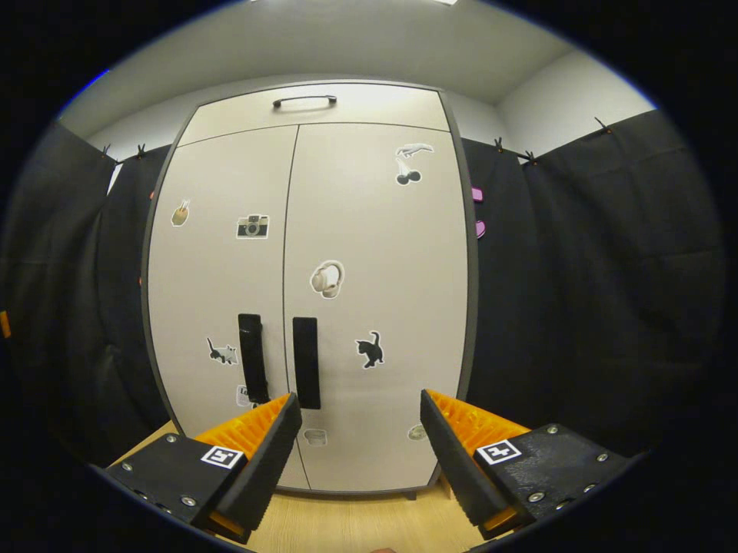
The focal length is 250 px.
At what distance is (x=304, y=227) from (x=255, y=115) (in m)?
0.302

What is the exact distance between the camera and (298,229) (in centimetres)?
32.9

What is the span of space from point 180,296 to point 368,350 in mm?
314

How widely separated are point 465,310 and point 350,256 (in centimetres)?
19.0

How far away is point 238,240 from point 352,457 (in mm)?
452

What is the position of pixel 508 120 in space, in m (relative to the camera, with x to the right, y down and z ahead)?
(1.149, -1.439, 1.359)

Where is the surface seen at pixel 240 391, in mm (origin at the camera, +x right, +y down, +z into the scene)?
(-201, 205, 310)

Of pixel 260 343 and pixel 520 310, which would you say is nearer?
pixel 260 343

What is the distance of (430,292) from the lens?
0.339 metres

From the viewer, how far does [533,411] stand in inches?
31.17

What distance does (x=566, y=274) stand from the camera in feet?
2.655

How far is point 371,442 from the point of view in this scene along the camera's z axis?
0.323m

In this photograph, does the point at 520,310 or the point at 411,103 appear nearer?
the point at 411,103

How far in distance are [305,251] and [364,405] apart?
10.73 inches

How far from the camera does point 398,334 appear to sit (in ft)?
1.088

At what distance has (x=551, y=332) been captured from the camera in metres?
0.842

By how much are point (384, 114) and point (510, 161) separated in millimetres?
1010

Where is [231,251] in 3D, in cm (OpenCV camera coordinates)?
(-20.2, -4.3, 31.9)

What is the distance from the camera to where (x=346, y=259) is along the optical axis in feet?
1.088

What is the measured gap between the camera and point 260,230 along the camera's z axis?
1.064ft

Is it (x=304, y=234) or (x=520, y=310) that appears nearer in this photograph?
(x=304, y=234)
